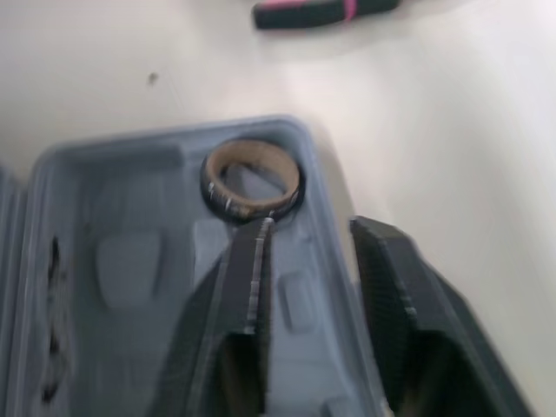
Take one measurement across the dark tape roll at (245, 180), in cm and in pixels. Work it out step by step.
Actual size: about 4.3 cm
Endpoints: (201, 180), (302, 180)
Size in pixels = 302 - 201 = 101 px
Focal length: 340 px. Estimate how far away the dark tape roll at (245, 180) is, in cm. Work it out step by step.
Depth = focal length * actual size / size in pixels = 340 * 4.3 / 101 = 14.5 cm
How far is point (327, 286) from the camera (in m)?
0.136
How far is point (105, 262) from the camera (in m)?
0.134
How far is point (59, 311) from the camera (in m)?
0.123
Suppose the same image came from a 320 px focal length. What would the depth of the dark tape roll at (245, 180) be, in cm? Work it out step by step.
Depth = focal length * actual size / size in pixels = 320 * 4.3 / 101 = 13.6 cm
